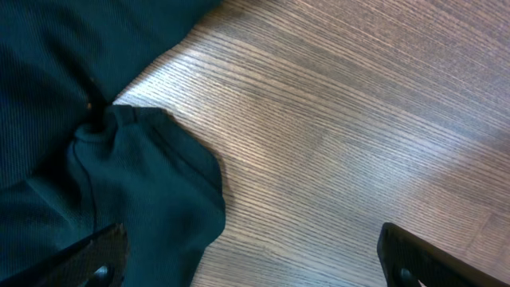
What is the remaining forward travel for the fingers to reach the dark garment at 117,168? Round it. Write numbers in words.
two inches
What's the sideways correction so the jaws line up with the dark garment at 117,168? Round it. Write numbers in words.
three inches left
